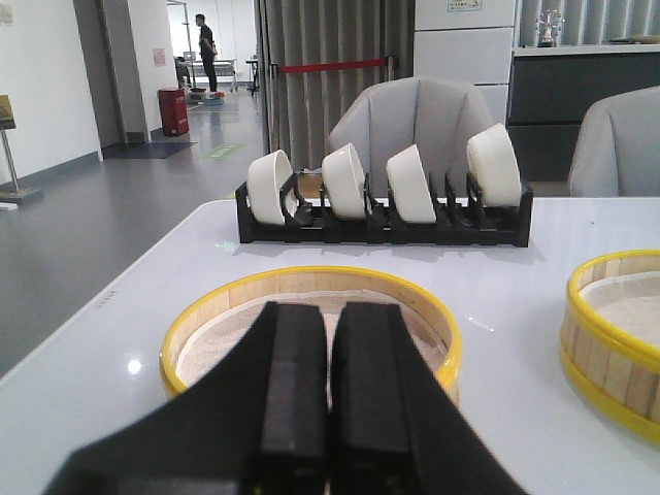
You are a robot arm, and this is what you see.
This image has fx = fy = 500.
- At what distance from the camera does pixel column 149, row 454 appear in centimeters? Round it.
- 6 cm
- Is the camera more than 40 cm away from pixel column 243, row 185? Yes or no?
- Yes
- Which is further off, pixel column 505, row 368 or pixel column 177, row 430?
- Pixel column 505, row 368
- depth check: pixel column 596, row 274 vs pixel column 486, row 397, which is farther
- Pixel column 596, row 274
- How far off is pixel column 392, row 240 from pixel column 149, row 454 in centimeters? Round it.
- 65 cm
